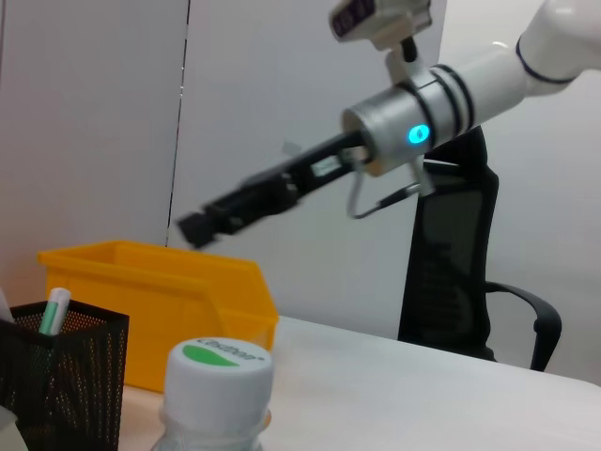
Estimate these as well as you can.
- Need the closer of pixel 510,241 and pixel 21,323 to the camera.
- Pixel 21,323
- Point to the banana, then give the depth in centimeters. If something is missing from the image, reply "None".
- None
- What distance separates the pen holder from the camera? In centimeters, please. Roughly is fine. If something is missing from the image, reply "None".
- Approximately 39 cm
- Point to a bottle cap. If something is missing from the image, reply "None".
- 221,361
- Say the depth of pixel 174,313. In centimeters, please. Roughly is fine.
- Approximately 54 cm
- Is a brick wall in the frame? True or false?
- False
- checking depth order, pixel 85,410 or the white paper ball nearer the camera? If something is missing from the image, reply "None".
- None
- What is the depth value of the office chair? In centimeters, please. Roughly is fine. If something is missing from the image, reply "None".
- Approximately 184 cm
